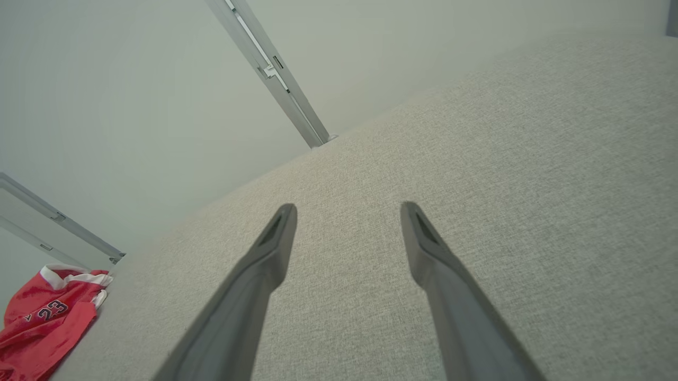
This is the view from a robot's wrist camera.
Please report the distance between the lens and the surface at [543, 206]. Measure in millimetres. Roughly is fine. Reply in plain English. I'd estimate 185 mm.
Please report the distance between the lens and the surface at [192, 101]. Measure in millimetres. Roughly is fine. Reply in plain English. I'd estimate 725 mm.
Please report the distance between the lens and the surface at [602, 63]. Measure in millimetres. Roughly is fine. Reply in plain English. I'd estimate 264 mm.
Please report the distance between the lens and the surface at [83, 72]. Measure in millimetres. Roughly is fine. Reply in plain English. I'd estimate 666 mm.
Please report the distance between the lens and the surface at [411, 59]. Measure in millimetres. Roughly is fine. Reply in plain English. I'd estimate 674 mm.
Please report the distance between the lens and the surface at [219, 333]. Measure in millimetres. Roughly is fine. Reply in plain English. I'd estimate 59 mm.
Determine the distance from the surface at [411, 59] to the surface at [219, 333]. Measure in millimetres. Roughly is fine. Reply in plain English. Around 748 mm.
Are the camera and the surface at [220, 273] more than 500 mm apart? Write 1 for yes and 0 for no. 0
